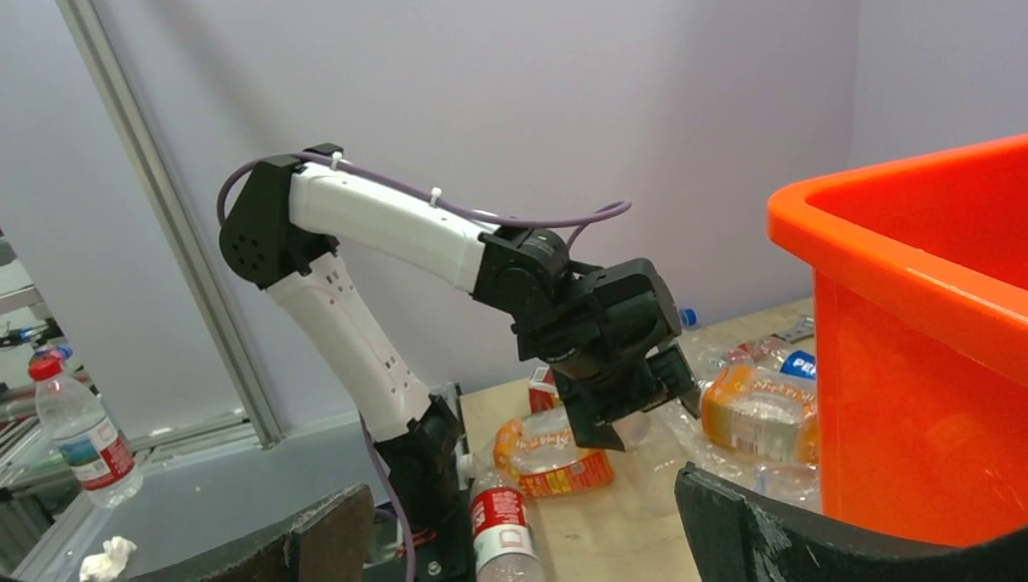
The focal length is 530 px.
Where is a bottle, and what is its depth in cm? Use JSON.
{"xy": [504, 548], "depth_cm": 47.7}
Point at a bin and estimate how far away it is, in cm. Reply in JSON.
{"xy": [940, 294], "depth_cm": 17.3}
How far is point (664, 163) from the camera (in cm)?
83.6
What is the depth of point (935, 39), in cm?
71.0
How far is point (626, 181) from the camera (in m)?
0.836
